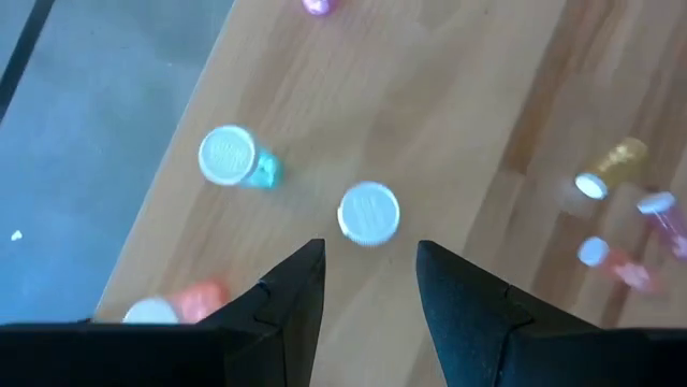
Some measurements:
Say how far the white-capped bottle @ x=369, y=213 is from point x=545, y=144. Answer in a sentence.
I'd say 0.279 m.
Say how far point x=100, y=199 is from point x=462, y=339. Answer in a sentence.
I'd say 1.495 m.
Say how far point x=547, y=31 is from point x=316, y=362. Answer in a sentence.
I'd say 0.242 m.
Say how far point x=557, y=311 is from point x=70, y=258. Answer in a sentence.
I'd say 1.596 m.
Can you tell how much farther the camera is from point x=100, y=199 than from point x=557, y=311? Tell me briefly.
Close to 1.190 m.
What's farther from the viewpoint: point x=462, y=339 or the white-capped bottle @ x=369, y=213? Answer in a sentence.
The white-capped bottle @ x=369, y=213 is the farther one.
